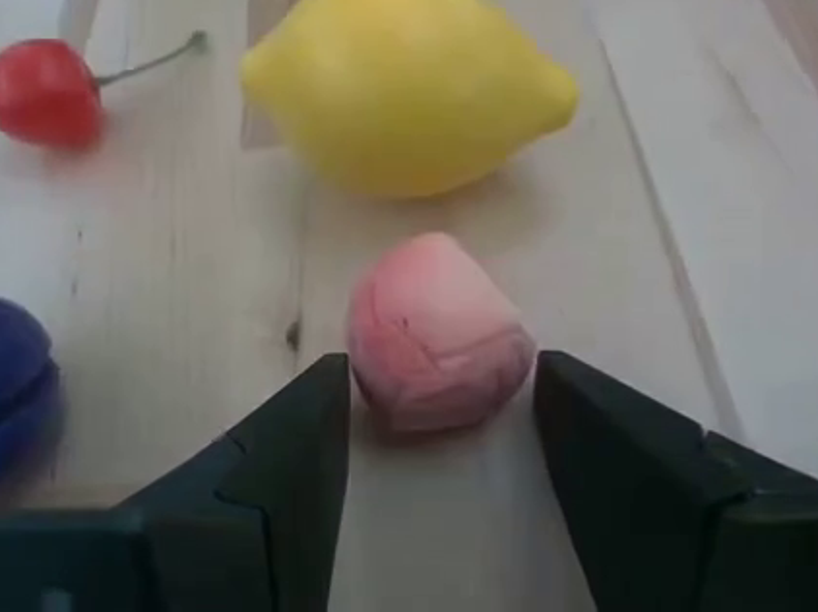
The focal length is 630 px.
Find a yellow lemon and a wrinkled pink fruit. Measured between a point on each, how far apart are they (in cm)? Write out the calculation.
Yellow lemon: pixel (406, 86), depth ~ 10.9 cm
Wrinkled pink fruit: pixel (440, 341), depth ~ 10.0 cm
Difference in the image plane ~ 4.3 cm
Depth difference = 10.9 - 10.0 = 0.9 cm
Straight-line distance = sqrt(difference in the image plane**2 + depth difference**2) = sqrt(4.3**2 + 0.9**2) = 4.4 cm
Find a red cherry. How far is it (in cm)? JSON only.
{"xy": [39, 86], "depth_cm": 13.5}
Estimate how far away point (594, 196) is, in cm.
13.3
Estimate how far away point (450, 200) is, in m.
0.135
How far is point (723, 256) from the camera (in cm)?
12.4
